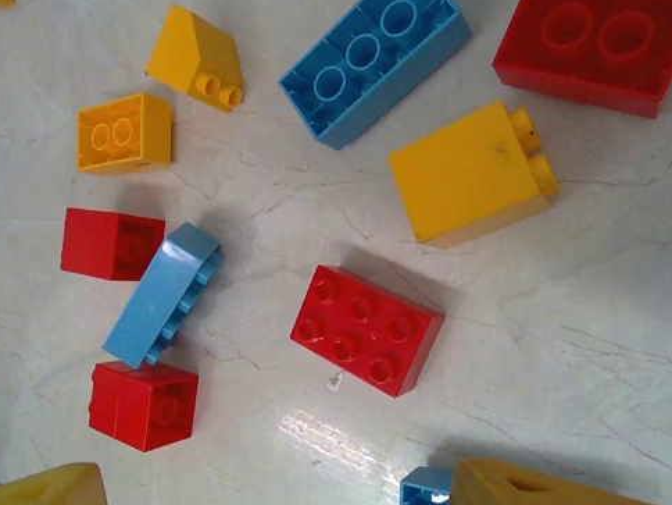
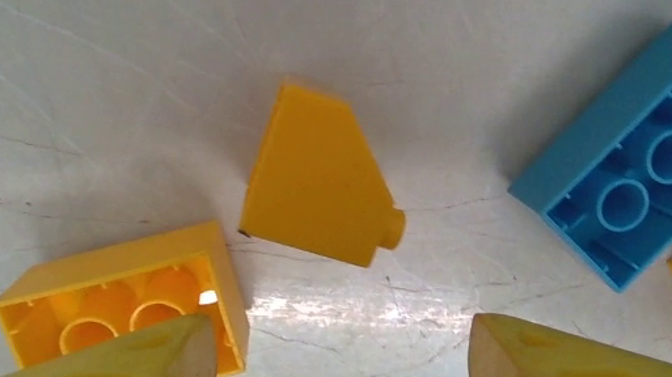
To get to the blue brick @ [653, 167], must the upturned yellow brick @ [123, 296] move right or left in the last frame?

right

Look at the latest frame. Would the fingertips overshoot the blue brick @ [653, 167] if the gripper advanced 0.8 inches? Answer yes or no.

No.

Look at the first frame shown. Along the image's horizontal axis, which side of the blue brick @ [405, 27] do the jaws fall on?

left

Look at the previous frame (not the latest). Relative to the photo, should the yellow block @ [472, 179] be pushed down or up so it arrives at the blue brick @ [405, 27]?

up

